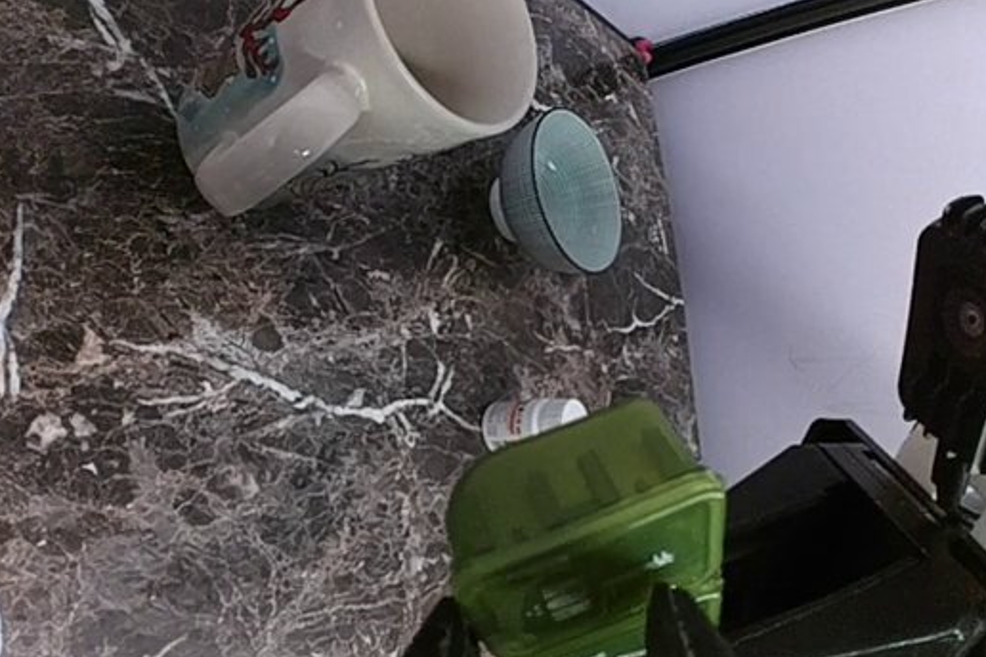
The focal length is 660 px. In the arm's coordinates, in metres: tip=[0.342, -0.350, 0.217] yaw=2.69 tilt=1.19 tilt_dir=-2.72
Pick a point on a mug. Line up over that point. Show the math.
Mug: at (390, 54)
Spot straight below the gripper: (567, 619)
Offset right in the picture ≈ 0.004 m
Offset up in the picture ≈ 0.140 m
Picture right, in the arm's axes = (cos(yaw), sin(yaw)) = (cos(2.69), sin(2.69)) = (-0.900, 0.436)
Picture up, in the arm's axes = (-sin(yaw), cos(yaw)) = (-0.436, -0.900)
Move = offset right × picture right + offset up × picture up = 0.004 × (-0.900, 0.436) + 0.140 × (-0.436, -0.900) = (-0.065, -0.124) m
Target = tip + move = (0.342, -0.350) + (-0.065, -0.124) = (0.277, -0.474) m
Length of the move = √((-0.065)² + (-0.124)²) = 0.140 m
Already lined up (within 0.02 m)? 0.140 ≥ 0.02, so no
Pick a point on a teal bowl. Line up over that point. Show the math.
Teal bowl: at (543, 220)
Spot straight below the gripper: (567, 619)
Offset right in the picture ≈ 0.196 m (measured parallel to the ground, though from here the point appears left of the landing spot)
Offset up in the picture ≈ 0.184 m
Picture right, in the arm's axes = (cos(yaw), sin(yaw)) = (cos(2.69), sin(2.69)) = (-0.900, 0.436)
Picture up, in the arm's axes = (-sin(yaw), cos(yaw)) = (-0.436, -0.900)
Move = offset right × picture right + offset up × picture up = 0.196 × (-0.900, 0.436) + 0.184 × (-0.436, -0.900) = (-0.257, -0.080) m
Target = tip + move = (0.342, -0.350) + (-0.257, -0.080) = (0.085, -0.430) m
Length of the move = √((-0.257)² + (-0.080)²) = 0.269 m
Already lined up (within 0.02 m)? 0.269 ≥ 0.02, so no
